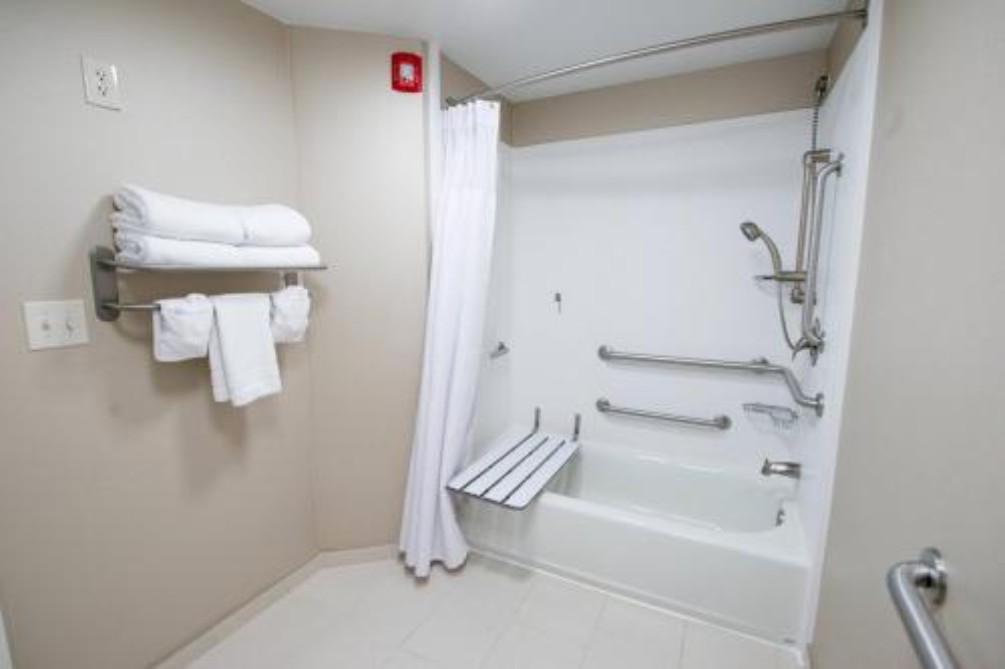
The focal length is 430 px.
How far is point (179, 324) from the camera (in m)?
1.222
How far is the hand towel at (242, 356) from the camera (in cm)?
135.4
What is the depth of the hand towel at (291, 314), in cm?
150.1
